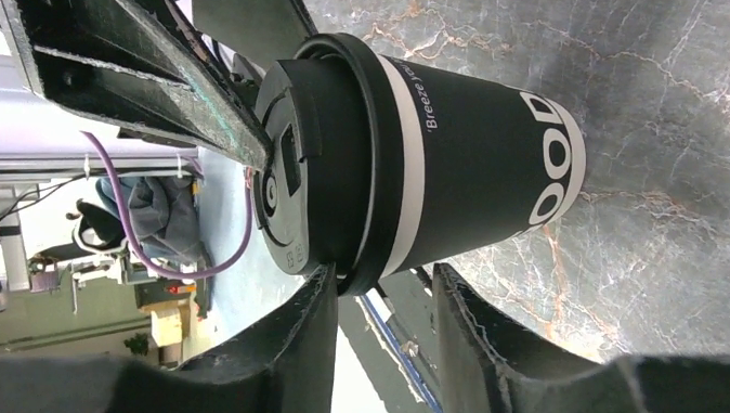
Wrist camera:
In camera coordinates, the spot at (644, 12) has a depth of 167 millimeters.
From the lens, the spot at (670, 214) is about 163 millimeters away.
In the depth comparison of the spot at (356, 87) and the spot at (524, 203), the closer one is the spot at (356, 87).
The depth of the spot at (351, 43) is 140 millimeters.
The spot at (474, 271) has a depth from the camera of 257 millimeters.
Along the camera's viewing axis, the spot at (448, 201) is 142 millimeters out.
